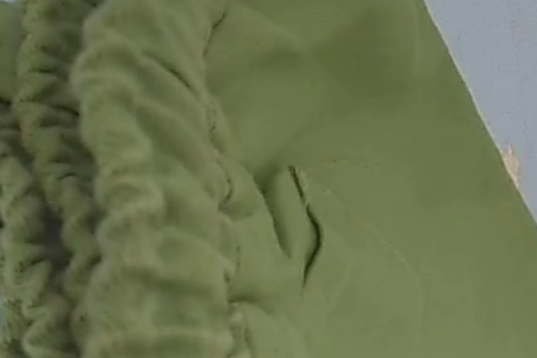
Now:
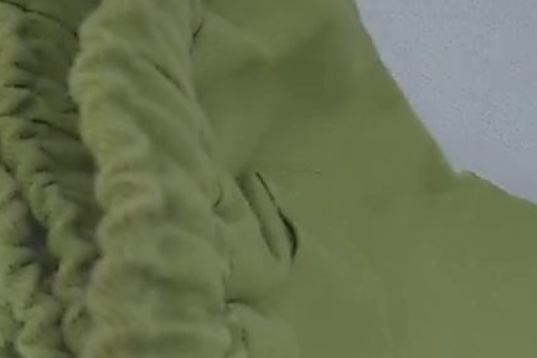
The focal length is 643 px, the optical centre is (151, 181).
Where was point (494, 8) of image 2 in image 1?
out of view
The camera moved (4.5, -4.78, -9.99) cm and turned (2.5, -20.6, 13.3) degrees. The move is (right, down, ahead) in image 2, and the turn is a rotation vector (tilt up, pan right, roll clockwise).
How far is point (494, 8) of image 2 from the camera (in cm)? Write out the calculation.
Same point in image 1: out of view, so can't triangulate
Depth by eye ≈ 37.9 cm
